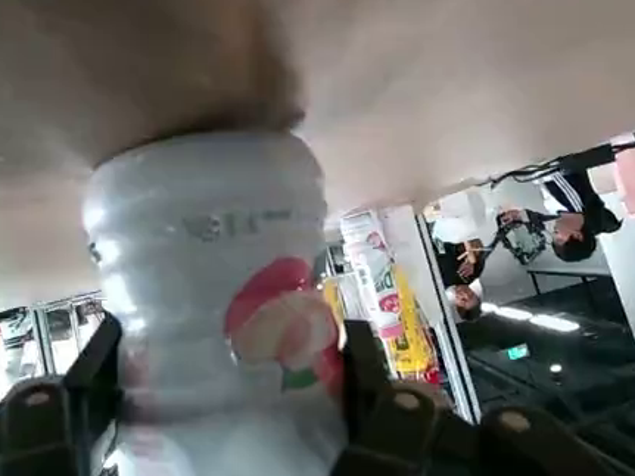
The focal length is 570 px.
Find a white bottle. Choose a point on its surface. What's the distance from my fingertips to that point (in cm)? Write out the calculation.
Where the fingertips would meet: at (238, 341), depth: about 15.6 cm
White bottle: at (202, 224), depth: about 11.4 cm
Forward = object depth - fingertip depth = 11.4 - 15.6 = -4.2 cm
Right of the fingertips: about -0.5 cm
Down from the fingertips: about -3.7 cm
Total distance = sqrt(forward^2 + right^2 + down^2) = sqrt((-4.2)^2 + (-0.5)^2 + (-3.7)^2) = 5.6 cm
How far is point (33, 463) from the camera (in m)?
0.081
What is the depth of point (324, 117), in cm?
14.8
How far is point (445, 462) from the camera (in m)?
0.096
